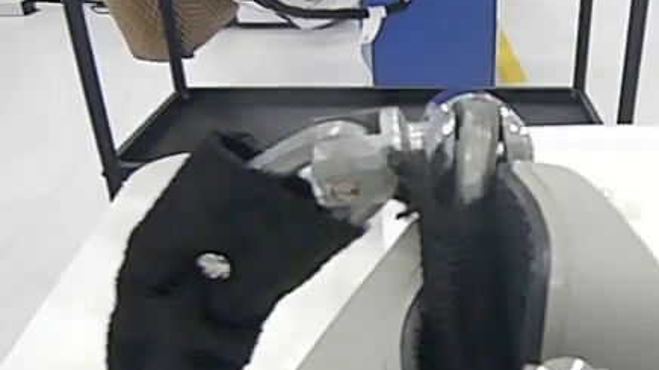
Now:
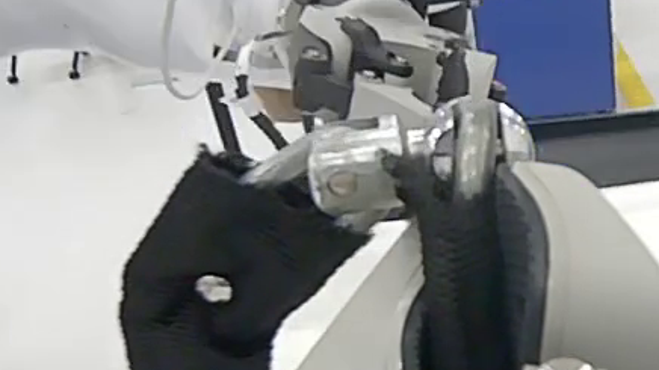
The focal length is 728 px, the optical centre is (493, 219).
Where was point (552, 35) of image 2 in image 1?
[437, 10]
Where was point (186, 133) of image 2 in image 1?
[31, 74]
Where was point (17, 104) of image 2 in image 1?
out of view
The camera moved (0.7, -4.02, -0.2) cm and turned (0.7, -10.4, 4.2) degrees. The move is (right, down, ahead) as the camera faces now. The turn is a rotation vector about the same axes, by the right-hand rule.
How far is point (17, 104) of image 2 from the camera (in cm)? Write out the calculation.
Match in image 1: out of view, so can't triangulate
Estimated depth ≈ 296.8 cm
